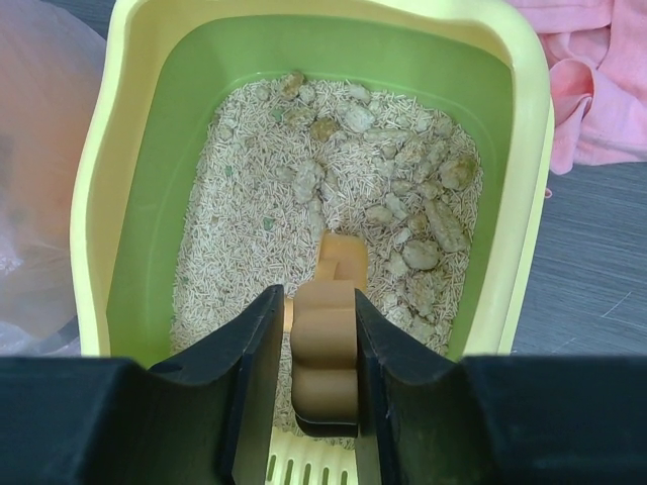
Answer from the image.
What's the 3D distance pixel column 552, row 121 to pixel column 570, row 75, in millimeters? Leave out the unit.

77

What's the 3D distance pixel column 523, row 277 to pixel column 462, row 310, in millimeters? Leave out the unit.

72

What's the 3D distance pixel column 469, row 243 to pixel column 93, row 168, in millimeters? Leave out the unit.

261

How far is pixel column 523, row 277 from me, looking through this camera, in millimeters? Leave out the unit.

233

